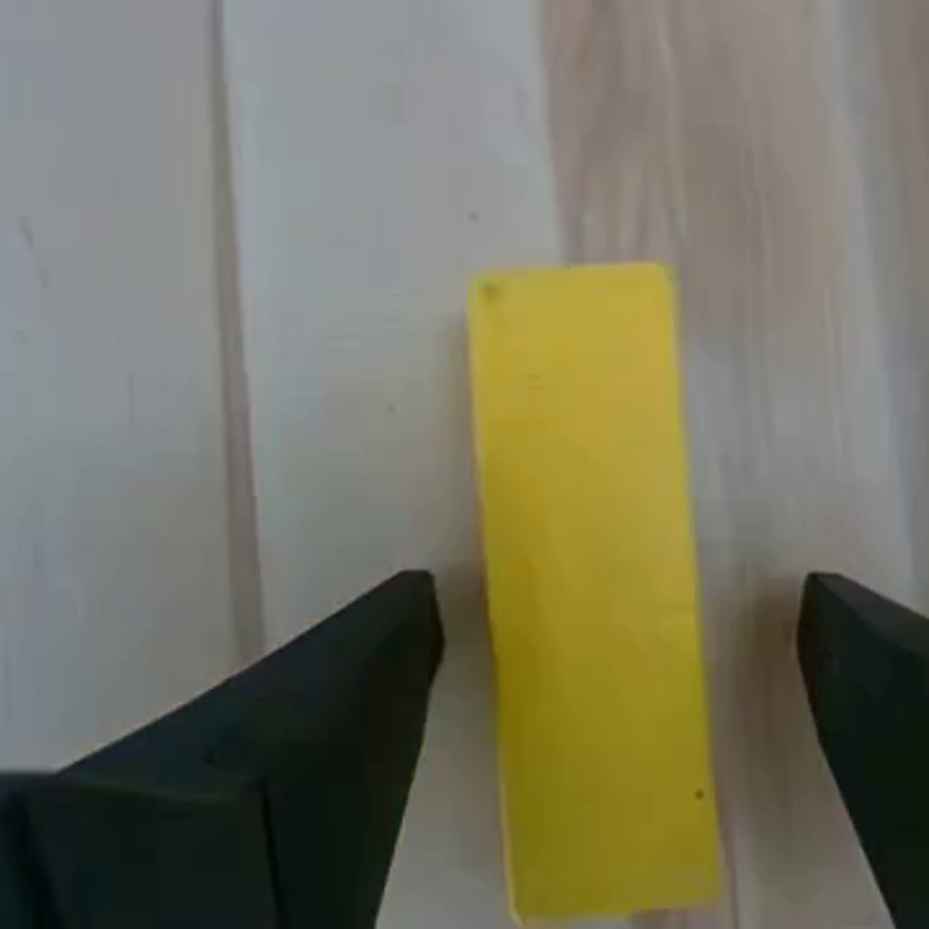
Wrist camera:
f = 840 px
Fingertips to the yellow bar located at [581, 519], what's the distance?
Roughly 0.021 m.

